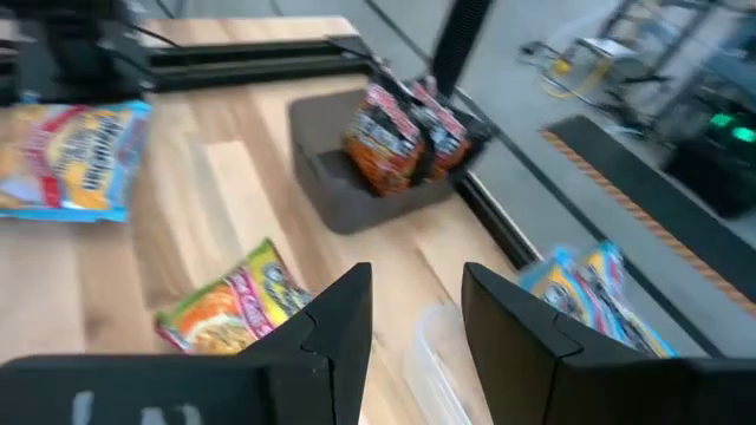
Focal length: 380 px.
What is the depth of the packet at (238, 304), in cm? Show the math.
Actual span: about 10.0 cm
Edge pixels: (179, 347), (287, 271)
Span in pixels = sqrt((287 - 179)^2 + (347 - 271)^2) = 132 px
Distance = focal length * actual span / span in pixels = 380 * 10.0 / 132 = 28.8 cm
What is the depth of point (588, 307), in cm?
29.2
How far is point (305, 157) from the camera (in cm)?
39.0
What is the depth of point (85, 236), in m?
0.341
